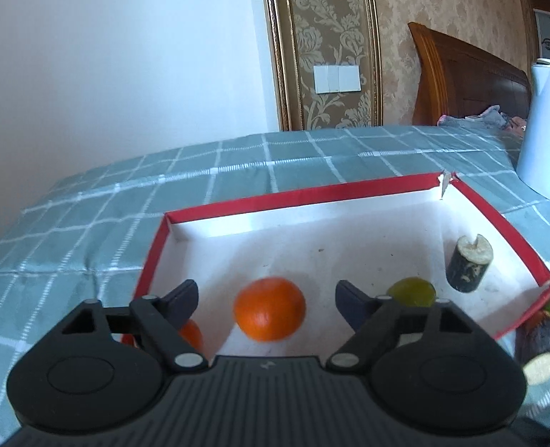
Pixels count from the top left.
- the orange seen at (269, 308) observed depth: 5.8 inches
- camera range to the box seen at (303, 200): 10.2 inches
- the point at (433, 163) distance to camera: 14.5 inches
